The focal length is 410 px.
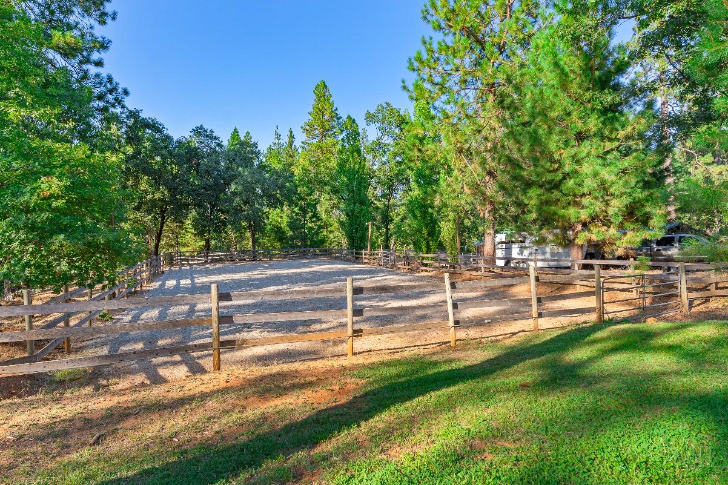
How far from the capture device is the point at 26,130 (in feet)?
25.7

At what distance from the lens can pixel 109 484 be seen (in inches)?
115

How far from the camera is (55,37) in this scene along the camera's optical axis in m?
10.8

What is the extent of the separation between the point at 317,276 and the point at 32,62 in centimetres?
1607

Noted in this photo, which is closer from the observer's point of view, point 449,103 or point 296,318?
point 296,318

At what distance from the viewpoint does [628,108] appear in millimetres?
12456

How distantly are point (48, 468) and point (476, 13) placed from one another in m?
20.2

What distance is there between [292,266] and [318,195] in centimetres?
1912

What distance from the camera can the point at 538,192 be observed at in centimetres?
1282

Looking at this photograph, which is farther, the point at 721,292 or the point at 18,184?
the point at 721,292

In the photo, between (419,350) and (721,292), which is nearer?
(419,350)

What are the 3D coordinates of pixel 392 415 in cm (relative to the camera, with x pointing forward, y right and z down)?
(395, 27, 167)

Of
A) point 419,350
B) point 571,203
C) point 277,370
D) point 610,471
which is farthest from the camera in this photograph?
point 571,203

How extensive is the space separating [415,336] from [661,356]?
4348 millimetres

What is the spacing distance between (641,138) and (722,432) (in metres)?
11.7

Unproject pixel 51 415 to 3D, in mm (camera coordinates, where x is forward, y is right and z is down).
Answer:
(4484, -3454, 1904)

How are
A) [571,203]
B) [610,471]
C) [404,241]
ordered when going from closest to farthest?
[610,471], [571,203], [404,241]

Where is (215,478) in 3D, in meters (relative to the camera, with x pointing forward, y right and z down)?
(2.97, -1.08, 1.71)

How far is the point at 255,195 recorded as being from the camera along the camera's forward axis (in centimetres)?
3874

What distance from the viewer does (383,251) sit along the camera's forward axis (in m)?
30.6

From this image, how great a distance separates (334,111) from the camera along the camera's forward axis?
54.4 meters

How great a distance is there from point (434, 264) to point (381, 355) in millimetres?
17739

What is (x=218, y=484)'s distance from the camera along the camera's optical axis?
9.43 feet
